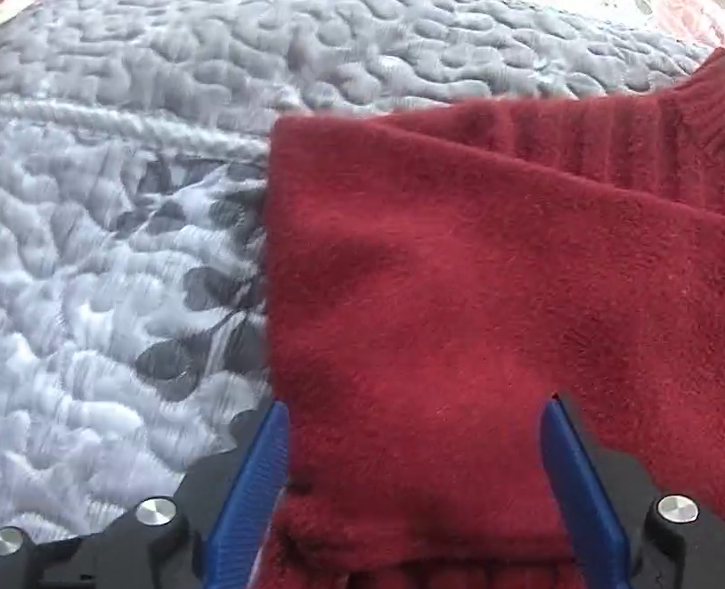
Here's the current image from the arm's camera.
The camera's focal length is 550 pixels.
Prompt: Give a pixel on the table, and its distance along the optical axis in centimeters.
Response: The camera can't see the table from here.

Prompt: How far away from the viewer does the spot at (498,367) sit, in centimeters? No need to be exact.
Response: Close to 17 cm.

Prompt: Quick sanity check: the spot at (490,391) more than 10 cm out from the camera? (yes/no)
Response: yes

Prompt: Can you tell how much farther the camera is from the grey-white quilted bedspread at (15,236) than from the spot at (185,563), in centimeters? No need to be exact.
Response: Something like 13 cm.

